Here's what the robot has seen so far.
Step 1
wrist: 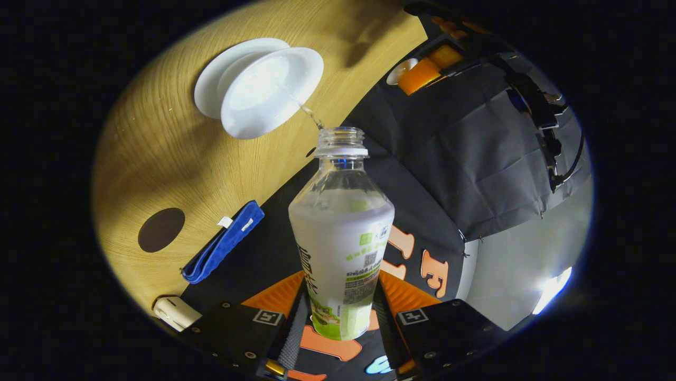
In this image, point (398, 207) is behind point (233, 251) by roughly 0.376 metres.
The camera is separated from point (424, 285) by 0.690 metres.
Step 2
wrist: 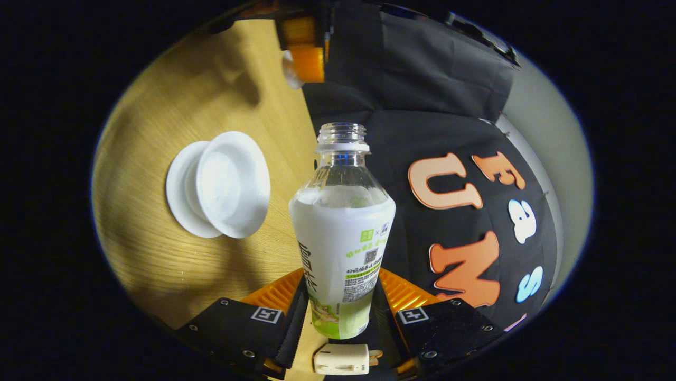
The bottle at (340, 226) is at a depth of 0.073 metres.
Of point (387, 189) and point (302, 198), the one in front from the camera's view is point (302, 198).
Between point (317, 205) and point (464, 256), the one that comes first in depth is point (317, 205).
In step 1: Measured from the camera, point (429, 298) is 0.075 metres away.
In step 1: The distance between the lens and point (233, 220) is 0.400 metres.
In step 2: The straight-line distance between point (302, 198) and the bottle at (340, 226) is 0.025 metres.
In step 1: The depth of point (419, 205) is 0.892 metres.
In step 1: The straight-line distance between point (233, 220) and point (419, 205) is 0.906 metres.
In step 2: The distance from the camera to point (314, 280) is 0.092 metres.
